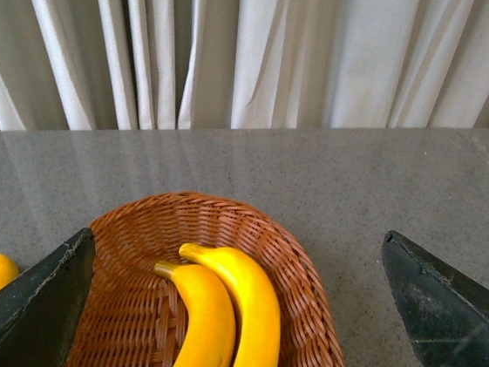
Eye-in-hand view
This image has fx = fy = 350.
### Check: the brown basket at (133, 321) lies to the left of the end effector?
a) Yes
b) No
a

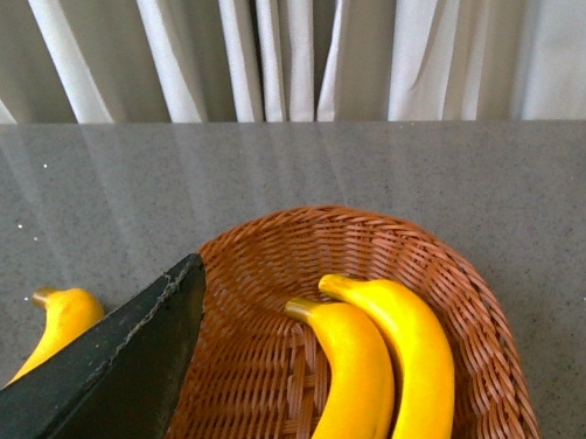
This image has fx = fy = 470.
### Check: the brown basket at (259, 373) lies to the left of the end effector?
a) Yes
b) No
a

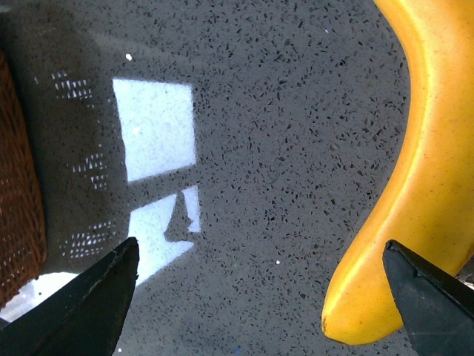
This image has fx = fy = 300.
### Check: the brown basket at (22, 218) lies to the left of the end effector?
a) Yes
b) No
a

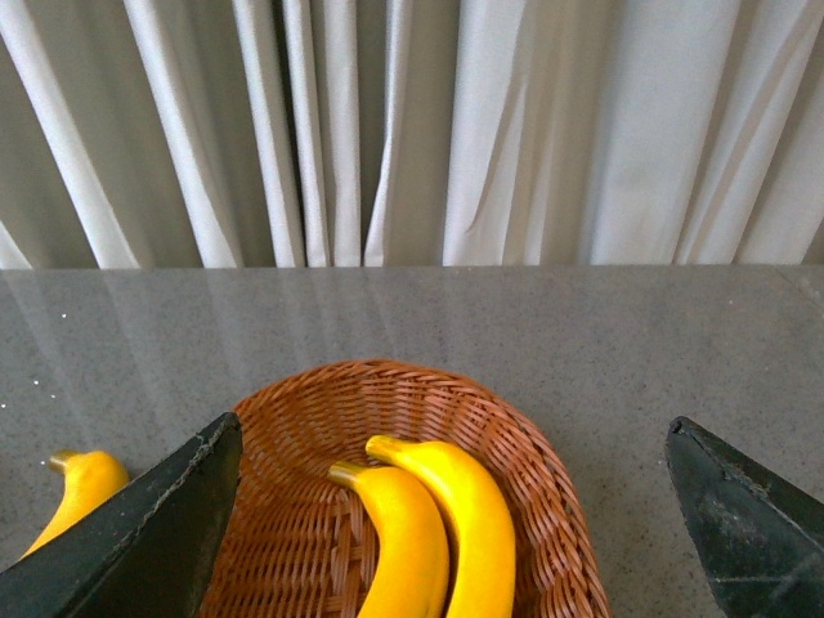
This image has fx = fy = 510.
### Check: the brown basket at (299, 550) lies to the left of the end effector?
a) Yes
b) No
a

